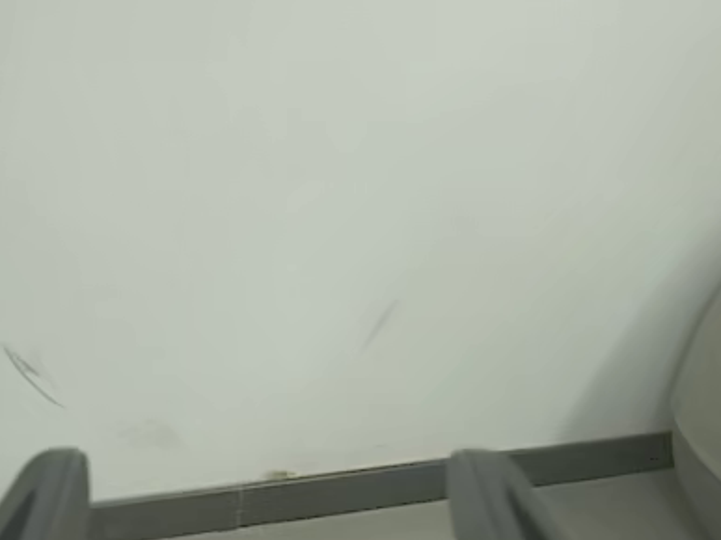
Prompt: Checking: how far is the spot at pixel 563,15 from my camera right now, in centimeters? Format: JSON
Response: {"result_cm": 60.5}

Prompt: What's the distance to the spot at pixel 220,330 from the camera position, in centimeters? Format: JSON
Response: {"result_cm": 64.2}

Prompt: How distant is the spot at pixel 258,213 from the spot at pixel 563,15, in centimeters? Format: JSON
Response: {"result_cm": 23.0}

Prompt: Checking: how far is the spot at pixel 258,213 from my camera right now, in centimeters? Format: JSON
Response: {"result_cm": 60.6}

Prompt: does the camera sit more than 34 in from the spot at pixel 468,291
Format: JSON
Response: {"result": false}

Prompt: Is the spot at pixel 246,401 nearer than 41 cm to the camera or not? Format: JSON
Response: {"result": false}

